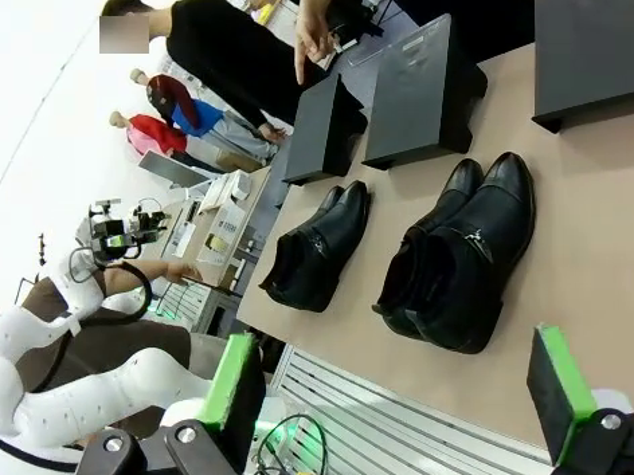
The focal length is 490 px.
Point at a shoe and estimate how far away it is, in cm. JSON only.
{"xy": [473, 251], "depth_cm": 54.9}
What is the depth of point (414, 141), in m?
0.787
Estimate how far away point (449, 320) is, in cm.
52.8
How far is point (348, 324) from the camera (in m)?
0.814
